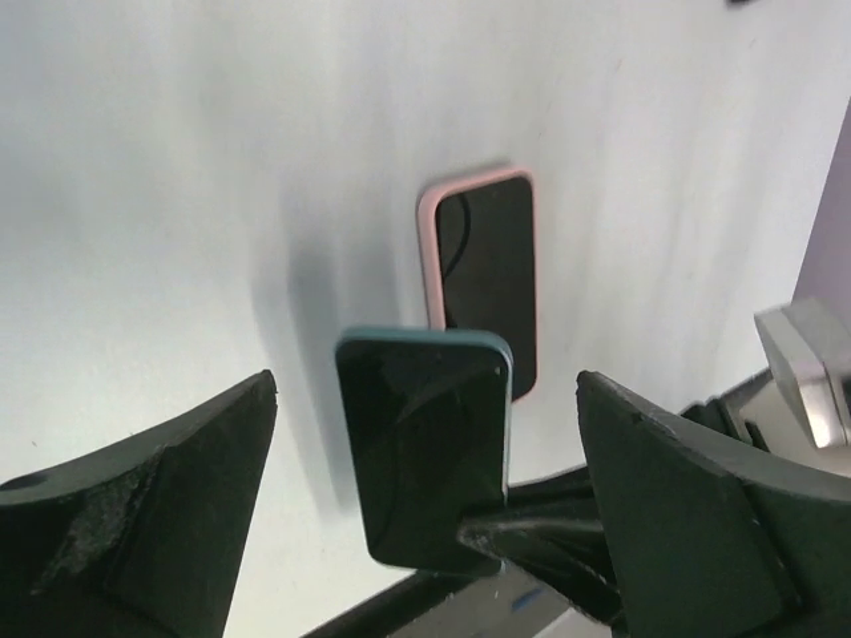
1. How far in front of the tool tip does the soft pink phone case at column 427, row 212 sit along the approach axis, ignoring sideways offset?
12.3 cm
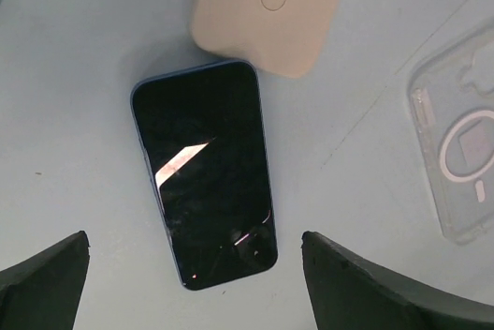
2. How far in front of the tool tip does the phone at column 197, row 115 sit along the approach axis, ignoring sideways offset?
8.6 cm
